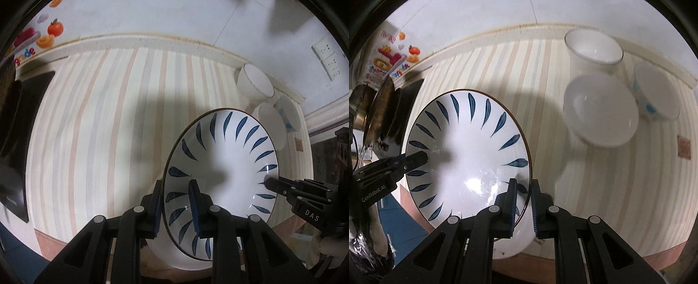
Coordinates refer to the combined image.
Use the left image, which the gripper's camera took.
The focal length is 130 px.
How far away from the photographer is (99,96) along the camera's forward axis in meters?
0.226

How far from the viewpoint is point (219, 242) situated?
0.051 meters

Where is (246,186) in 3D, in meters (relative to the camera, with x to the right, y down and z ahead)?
(0.096, 0.052, 0.158)

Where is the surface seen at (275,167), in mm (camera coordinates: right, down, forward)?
(148, 29, 157)

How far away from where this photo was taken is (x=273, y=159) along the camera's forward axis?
15.7 centimetres

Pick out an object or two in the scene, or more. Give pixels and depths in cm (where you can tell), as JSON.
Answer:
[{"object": "striped table", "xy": [98, 122], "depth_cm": 21.6}, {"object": "wall socket", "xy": [325, 55]}, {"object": "dark cooktop", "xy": [17, 122]}]

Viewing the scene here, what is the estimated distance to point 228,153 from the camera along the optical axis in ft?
0.499

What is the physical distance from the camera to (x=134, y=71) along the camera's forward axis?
0.255 metres

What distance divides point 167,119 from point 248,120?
147mm

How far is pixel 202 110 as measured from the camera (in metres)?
0.269

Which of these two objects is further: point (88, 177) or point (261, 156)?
point (88, 177)

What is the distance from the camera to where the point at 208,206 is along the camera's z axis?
80 mm

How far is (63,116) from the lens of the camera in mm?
200

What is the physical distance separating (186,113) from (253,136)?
5.64 inches

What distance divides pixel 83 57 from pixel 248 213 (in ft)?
1.627

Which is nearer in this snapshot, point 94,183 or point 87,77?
point 94,183

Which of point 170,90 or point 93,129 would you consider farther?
point 170,90

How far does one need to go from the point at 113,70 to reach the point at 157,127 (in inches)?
6.98
